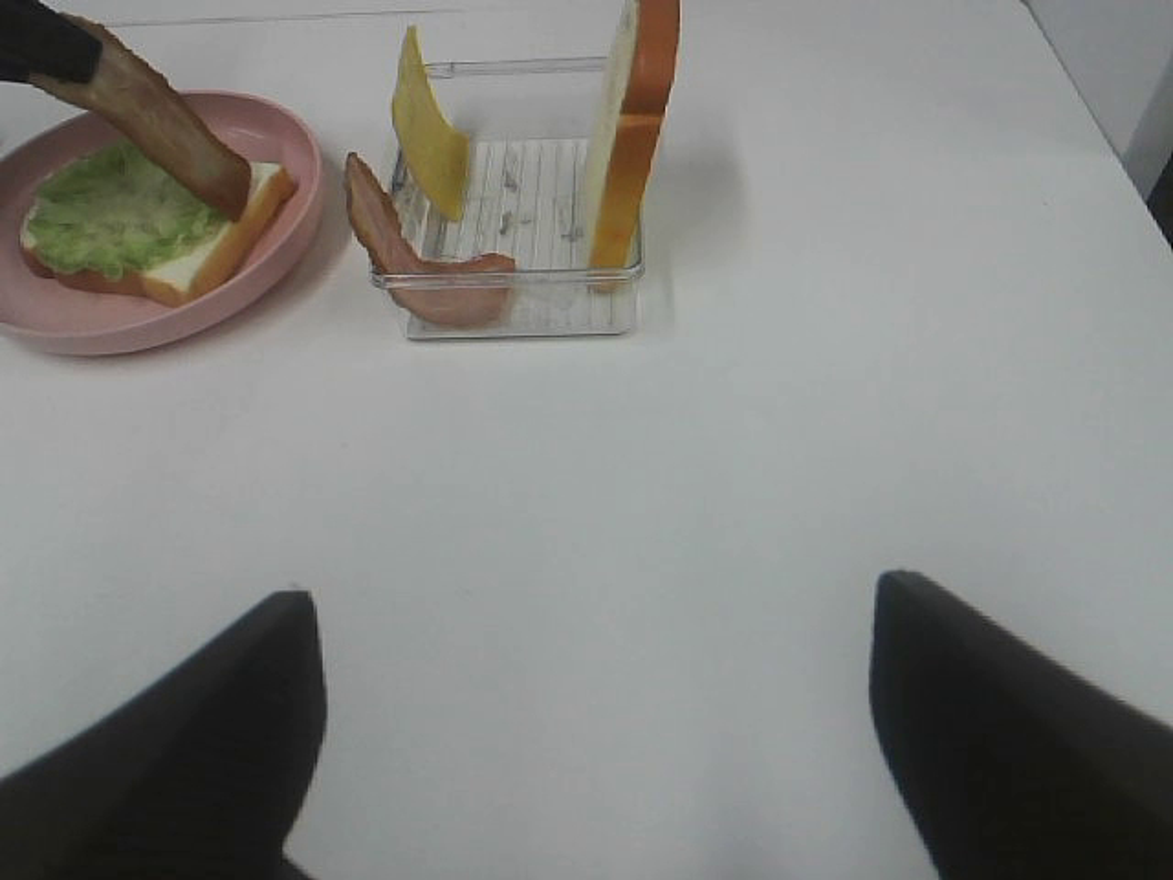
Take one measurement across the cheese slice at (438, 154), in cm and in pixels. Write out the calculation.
True span ≈ 8.7 cm
Opposite edges: (398, 64), (463, 210)
Span in pixels = √((463 - 398)² + (210 - 64)²) = 160 px
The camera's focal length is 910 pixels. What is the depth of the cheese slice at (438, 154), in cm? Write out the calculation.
Distance = focal length · true span / span in pixels = 910 · 8.7 / 160 = 49.5 cm
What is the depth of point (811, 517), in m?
0.397
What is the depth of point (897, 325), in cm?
46.5
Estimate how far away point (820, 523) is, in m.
0.395
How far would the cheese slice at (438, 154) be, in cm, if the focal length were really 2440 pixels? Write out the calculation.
Distance = focal length · true span / span in pixels = 2440 · 8.7 / 160 = 132.7 cm
